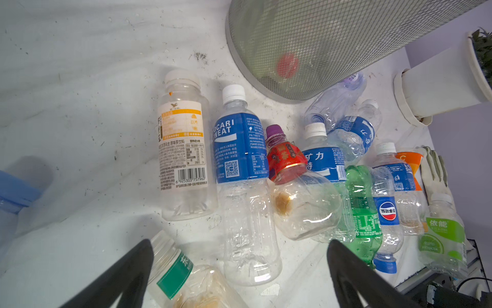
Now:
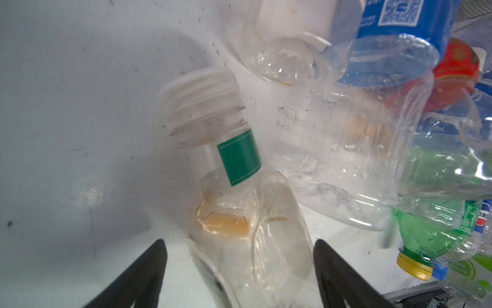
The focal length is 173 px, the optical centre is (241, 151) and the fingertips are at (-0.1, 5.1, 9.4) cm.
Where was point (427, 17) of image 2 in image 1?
[243, 171]
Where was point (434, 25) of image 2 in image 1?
[247, 172]
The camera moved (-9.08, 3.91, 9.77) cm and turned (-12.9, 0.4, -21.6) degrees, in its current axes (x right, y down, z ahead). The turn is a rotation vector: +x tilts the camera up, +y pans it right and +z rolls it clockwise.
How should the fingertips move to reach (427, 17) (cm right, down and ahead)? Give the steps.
Match in image 1: (243, 171)
Lens distortion: small
Corrected for the turn = (243, 171) rotated by (12.9, -0.4, 21.6) degrees = (242, 132)
Disparity in x = 242 − 427 = -185 px
Pixels from centre = 242 − 241 = 1 px
Depth = (focal length × move right − pixels from centre × move ahead) ÷ disparity = (173 × (-9.08) − 1 × 9.77) ÷ (-185) = (-1570.84 − 9.77) ÷ (-185) = -1580.61 ÷ (-185) = 8.5 cm
Right of the camera ≈ 9.3 cm
Down from the camera ≈ -6.2 cm
From the fingertips = (right, down, depth) − fingertips = (9.3, -6.2, 8.5) − (-0.1, 5.1, 9.4) = (9.4, -11.3, -0.9) cm
Would the fingertips close on that exact spot? no
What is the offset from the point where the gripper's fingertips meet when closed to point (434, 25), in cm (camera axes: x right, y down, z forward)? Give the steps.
Match in image 1: (247, 172)
Lens distortion: small
Corrected for the turn = (247, 172) rotated by (12.9, -0.4, 21.6) degrees = (245, 134)
Disparity in x = 245 − 434 = -189 px
Pixels from centre = 245 − 241 = 4 px
Depth = (focal length × move right − pixels from centre × move ahead) ÷ disparity = (173 × (-9.08) − 4 × 9.77) ÷ (-189) = (-1570.84 − 39.08) ÷ (-189) = -1609.92 ÷ (-189) = 8.5 cm
Right of the camera ≈ 9.6 cm
Down from the camera ≈ -5.8 cm
From the fingertips = (right, down, depth) − fingertips = (9.6, -5.8, 8.5) − (-0.1, 5.1, 9.4) = (9.7, -10.9, -0.9) cm
Would the fingertips close on that exact spot? no
